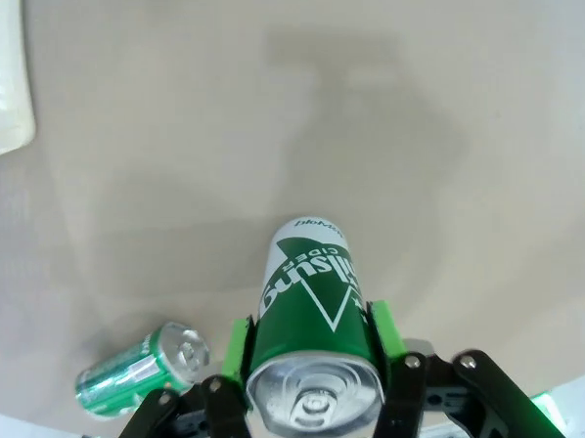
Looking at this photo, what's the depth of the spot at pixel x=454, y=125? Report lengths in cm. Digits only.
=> 21.5
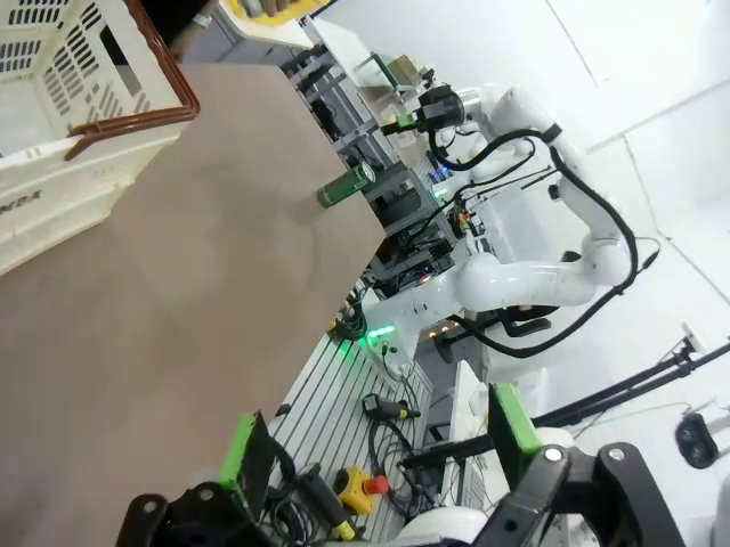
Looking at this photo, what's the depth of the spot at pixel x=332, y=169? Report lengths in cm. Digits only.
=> 137.4
